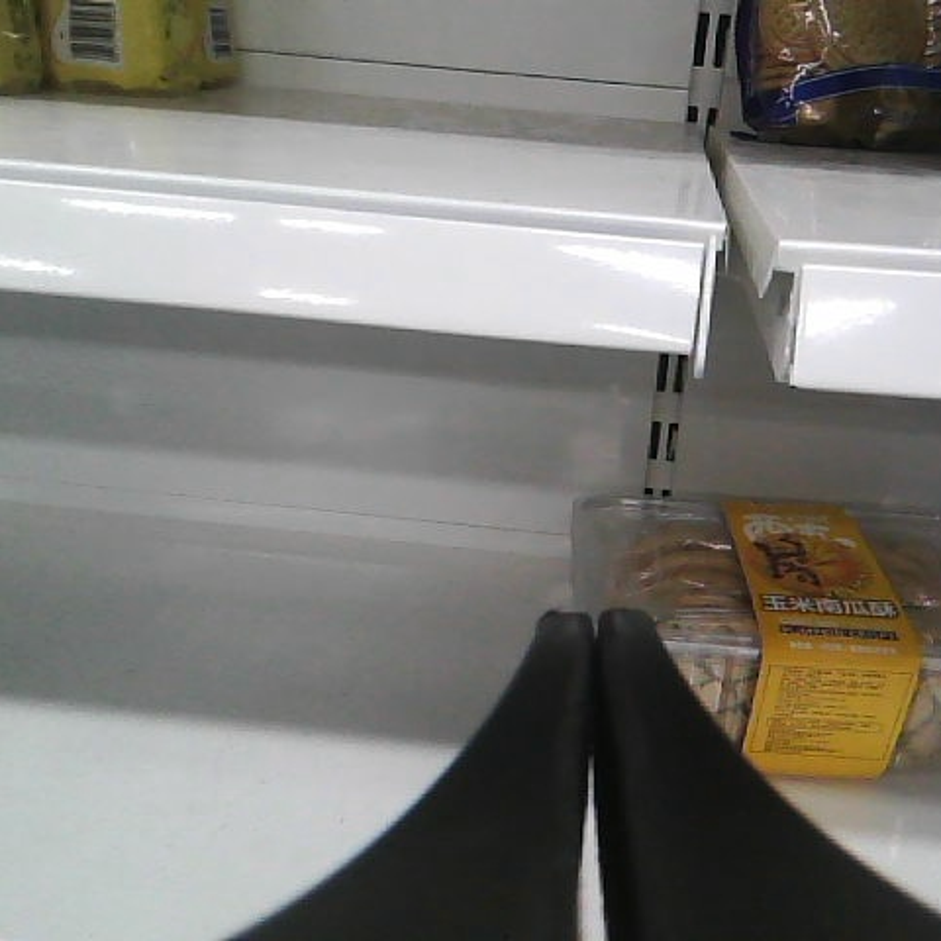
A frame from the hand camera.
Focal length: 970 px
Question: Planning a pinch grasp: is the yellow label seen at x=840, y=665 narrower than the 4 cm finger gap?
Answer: No.

